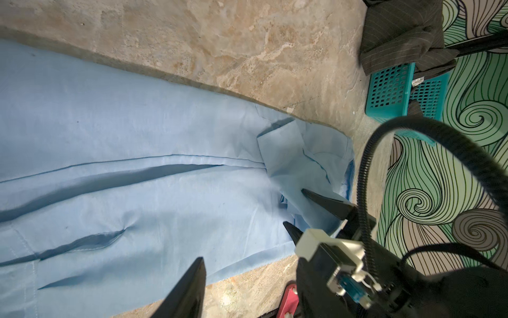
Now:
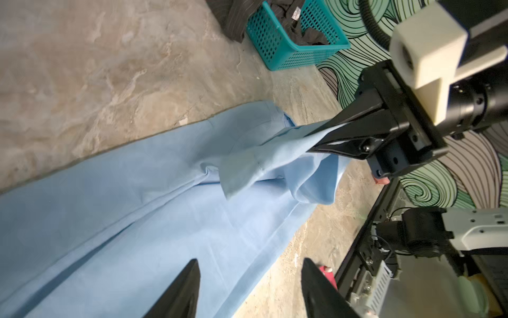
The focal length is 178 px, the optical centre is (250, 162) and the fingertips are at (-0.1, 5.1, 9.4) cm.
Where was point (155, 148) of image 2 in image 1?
[264, 118]
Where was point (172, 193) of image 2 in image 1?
[256, 164]
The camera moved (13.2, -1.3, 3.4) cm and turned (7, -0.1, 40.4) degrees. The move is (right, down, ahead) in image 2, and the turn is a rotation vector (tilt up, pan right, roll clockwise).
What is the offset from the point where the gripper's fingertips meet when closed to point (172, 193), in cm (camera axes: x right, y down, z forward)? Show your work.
Same point in image 1: (256, 164)
Lens distortion: small
Corrected for the turn = (256, 164) rotated by (-7, 0.1, -40.4) degrees = (264, 180)
Shift in x = 264 − 172 = 92 px
Pixels from centre = 264 − 250 = 14 px
Depth = (focal length × move right − pixels from centre × move ahead) ÷ shift = (178 × 13.2 − 14 × 3.4) ÷ 92 = (2349.6 − 47.6) ÷ 92 = 2302 ÷ 92 = 25.0 cm
Right of the camera ≈ -10.9 cm
Down from the camera ≈ 4.0 cm
From the fingertips = (right, down, depth) − fingertips = (-10.9, 4.0, 25.0) − (-0.1, 5.1, 9.4) = (-10.8, -1.1, 15.6) cm
Between the fingers? no
